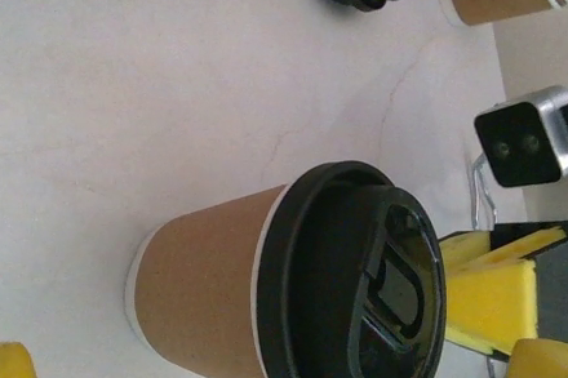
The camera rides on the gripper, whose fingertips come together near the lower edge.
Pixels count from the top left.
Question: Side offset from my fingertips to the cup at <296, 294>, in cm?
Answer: right 0.8

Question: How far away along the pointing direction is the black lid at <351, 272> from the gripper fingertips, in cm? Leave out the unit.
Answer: 4.0

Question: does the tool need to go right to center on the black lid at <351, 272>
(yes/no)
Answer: yes

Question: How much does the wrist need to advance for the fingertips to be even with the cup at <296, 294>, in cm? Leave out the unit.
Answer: 4.1

